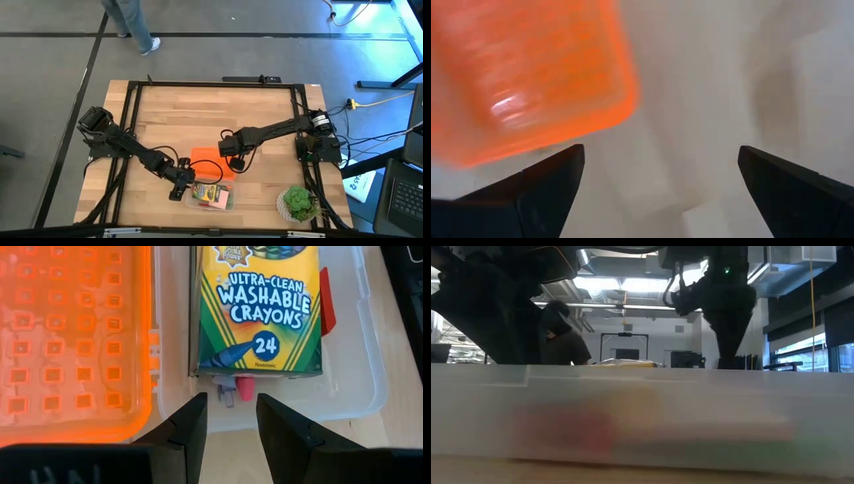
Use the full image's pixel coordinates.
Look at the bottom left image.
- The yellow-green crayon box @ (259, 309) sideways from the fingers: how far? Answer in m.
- right: 0.015 m
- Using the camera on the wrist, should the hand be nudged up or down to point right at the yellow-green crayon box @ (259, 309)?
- up
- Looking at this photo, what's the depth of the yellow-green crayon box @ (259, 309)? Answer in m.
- roughly 0.115 m
